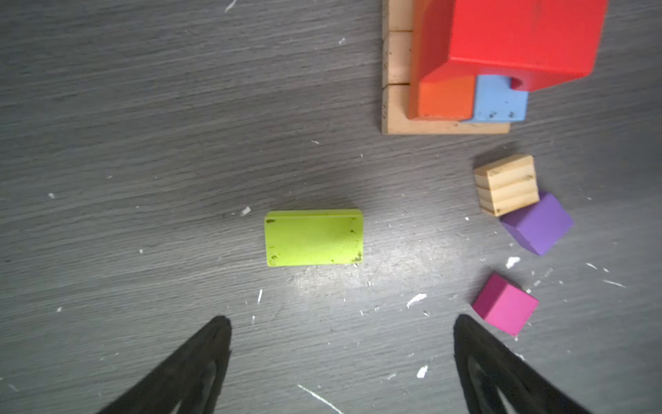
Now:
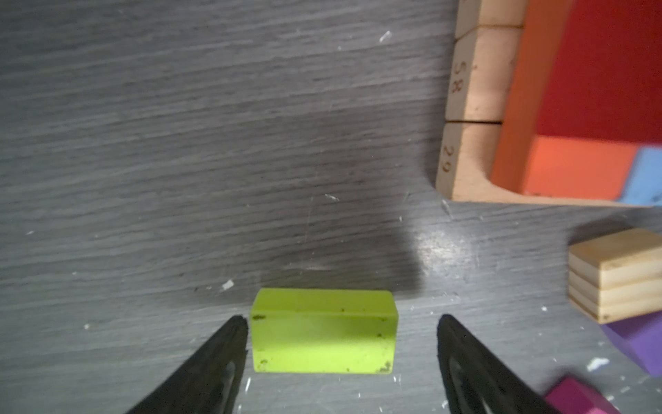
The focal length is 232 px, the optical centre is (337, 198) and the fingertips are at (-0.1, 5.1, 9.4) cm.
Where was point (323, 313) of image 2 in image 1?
[314, 216]
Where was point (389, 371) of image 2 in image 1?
[361, 261]
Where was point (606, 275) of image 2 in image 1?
[491, 179]
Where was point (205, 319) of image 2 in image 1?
[229, 240]
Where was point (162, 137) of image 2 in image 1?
[206, 106]
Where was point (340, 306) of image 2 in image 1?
[324, 214]
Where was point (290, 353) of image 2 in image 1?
[292, 250]
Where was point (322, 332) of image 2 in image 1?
[313, 231]
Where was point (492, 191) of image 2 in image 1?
[410, 125]
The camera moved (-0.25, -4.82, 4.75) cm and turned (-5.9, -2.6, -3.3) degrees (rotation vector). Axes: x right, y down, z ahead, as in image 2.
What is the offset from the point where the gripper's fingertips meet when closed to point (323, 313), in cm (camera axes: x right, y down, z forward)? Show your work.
In image 1: (314, 216)
Lens distortion: small
With the camera's turn undone = (314, 216) rotated by (5.9, 2.6, 3.3) degrees = (324, 191)
Shift in y = 191 − 313 = -122 px
Pixels from centre = 191 − 198 = -7 px
Depth = (focal length × move down − pixels from centre × move ahead) ÷ shift = (232 × (-4.82) − (-7) × 4.75) ÷ (-122) = (-1118.24 − (-33.25)) ÷ (-122) = -1084.99 ÷ (-122) = 8.9 cm
Right of the camera ≈ -0.5 cm
Down from the camera ≈ 4.1 cm
From the fingertips = (right, down, depth) − fingertips = (-0.5, 4.1, 8.9) − (-0.1, 5.1, 9.4) = (-0.4, -1.0, -0.5) cm
Between the fingers? maybe
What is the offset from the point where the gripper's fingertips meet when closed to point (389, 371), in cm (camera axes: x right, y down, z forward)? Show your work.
In image 1: (361, 261)
Lens distortion: small
With the camera's turn undone = (361, 261) rotated by (5.9, 2.6, 3.3) degrees = (368, 238)
Shift in y = 238 − 371 = -133 px
Pixels from centre = 238 − 198 = 40 px
Depth = (focal length × move down − pixels from centre × move ahead) ÷ shift = (232 × (-4.82) − 40 × 4.75) ÷ (-133) = (-1118.24 − 190) ÷ (-133) = -1308.24 ÷ (-133) = 9.8 cm
Right of the camera ≈ 2.2 cm
Down from the camera ≈ 6.9 cm
From the fingertips = (right, down, depth) − fingertips = (2.2, 6.9, 9.8) − (-0.1, 5.1, 9.4) = (2.3, 1.8, 0.4) cm
Between the fingers? no
